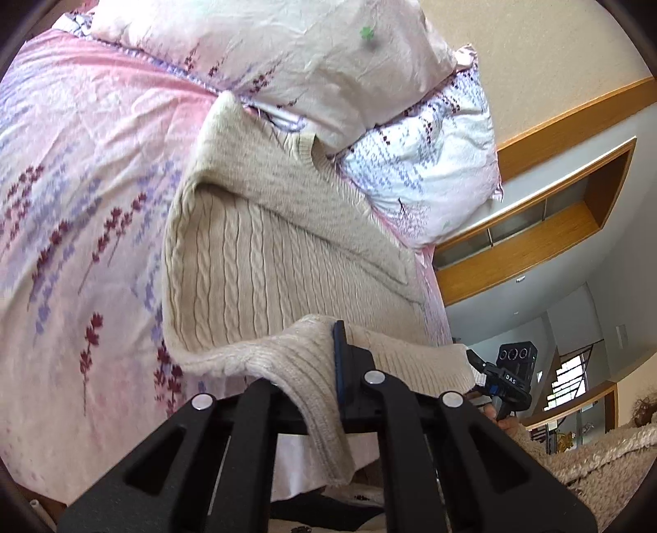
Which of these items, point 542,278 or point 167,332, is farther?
point 542,278

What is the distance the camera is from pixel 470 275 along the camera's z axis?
1.727 metres

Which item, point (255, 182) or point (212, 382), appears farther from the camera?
point (255, 182)

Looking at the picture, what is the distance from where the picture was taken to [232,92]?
27.1 cm

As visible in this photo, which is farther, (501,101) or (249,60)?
(501,101)

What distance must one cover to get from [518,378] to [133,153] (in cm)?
56.7

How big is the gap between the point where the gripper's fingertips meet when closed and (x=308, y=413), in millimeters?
60

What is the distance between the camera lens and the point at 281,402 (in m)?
0.076

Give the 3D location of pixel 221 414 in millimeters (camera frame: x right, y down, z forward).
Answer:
(-35, 48, 68)

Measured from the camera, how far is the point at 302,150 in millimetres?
362

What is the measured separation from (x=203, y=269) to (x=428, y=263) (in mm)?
818

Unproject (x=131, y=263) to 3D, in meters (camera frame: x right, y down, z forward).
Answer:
(-0.133, -0.003, 0.134)

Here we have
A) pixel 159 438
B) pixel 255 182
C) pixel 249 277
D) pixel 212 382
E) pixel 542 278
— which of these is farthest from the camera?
pixel 542 278

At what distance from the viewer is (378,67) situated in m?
0.275

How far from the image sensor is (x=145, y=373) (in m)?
0.115

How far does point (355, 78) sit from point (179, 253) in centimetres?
32.4

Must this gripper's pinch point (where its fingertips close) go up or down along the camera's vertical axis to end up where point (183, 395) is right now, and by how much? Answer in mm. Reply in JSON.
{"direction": "down", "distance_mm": 48}

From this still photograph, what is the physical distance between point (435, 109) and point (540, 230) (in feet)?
5.742

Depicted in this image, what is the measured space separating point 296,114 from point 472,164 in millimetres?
423

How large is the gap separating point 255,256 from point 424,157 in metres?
0.411

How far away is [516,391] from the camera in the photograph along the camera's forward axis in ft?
0.930

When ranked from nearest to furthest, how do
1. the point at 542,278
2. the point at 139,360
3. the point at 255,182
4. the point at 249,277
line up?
the point at 139,360 < the point at 249,277 < the point at 255,182 < the point at 542,278

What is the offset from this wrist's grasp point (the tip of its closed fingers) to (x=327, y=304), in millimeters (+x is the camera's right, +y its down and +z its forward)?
(1, 5, 146)

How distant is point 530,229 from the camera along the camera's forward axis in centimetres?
145.7

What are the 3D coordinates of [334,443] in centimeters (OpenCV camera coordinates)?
(0.3, 6.0, 7.1)

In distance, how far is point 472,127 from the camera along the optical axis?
0.424m

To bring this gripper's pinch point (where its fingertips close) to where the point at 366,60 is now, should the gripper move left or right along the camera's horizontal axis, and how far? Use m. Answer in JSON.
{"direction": "right", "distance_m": 0.055}
